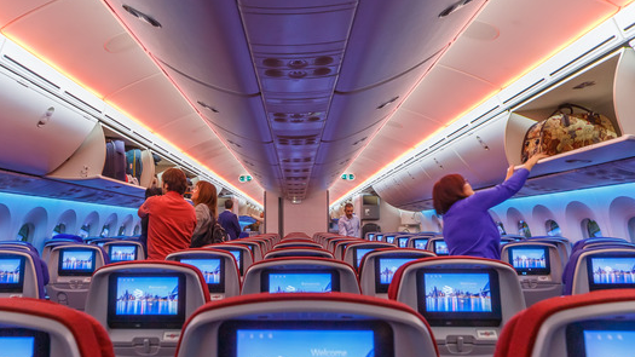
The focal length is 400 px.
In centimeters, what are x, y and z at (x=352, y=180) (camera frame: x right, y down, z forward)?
(176, 19, 2122)

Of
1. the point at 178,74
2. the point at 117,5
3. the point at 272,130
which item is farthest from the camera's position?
the point at 272,130

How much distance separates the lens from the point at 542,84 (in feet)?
18.9

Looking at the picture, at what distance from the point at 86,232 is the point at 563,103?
46.0 ft

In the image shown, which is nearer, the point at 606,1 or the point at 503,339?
the point at 503,339

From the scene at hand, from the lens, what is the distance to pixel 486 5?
475cm

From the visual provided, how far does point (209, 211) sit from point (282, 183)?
27.6 ft

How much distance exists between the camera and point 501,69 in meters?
6.33

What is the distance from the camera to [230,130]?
6423mm

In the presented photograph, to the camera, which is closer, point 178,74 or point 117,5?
point 117,5

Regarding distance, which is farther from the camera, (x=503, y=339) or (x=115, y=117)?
(x=115, y=117)

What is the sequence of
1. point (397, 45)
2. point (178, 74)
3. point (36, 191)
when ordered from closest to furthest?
point (397, 45)
point (178, 74)
point (36, 191)

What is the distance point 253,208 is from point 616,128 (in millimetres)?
32961

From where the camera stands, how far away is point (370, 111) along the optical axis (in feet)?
18.4

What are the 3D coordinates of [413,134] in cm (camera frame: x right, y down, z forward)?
(248, -111, 1098)

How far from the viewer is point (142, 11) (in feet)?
8.70

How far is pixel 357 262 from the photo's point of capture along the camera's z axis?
17.1ft

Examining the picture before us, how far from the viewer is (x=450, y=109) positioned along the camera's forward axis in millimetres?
8456

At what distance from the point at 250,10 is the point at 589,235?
1155cm

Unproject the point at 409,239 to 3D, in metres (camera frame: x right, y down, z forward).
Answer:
(2.16, 1.47, 9.70)

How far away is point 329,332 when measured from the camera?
4.19 ft

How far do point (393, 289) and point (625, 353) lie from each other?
1355 mm

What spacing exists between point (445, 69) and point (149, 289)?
566 cm
